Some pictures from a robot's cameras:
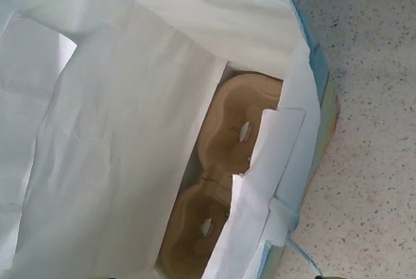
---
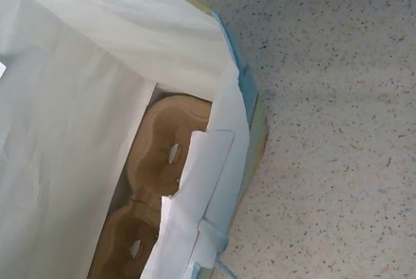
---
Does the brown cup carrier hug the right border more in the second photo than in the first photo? no
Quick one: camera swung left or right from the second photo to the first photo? left
